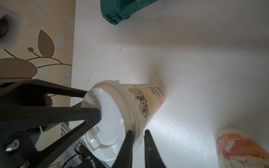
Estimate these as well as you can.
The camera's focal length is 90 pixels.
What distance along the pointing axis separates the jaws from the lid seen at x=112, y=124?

1.5 cm.

